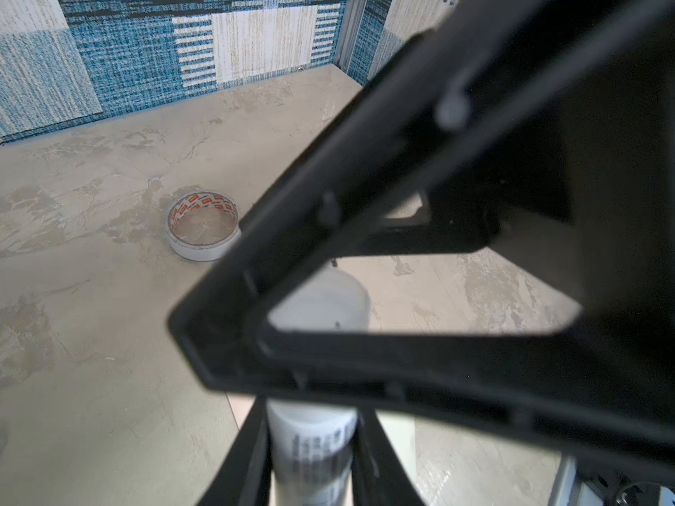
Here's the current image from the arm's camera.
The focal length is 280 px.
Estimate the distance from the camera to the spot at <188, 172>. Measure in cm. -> 39.7 centimeters.
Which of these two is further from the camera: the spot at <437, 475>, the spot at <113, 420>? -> The spot at <437, 475>.
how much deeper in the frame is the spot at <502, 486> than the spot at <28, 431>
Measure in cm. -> 9.1 centimeters.
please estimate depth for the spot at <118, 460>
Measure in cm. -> 22.3 centimeters.
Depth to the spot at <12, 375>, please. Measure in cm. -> 22.7 centimeters.
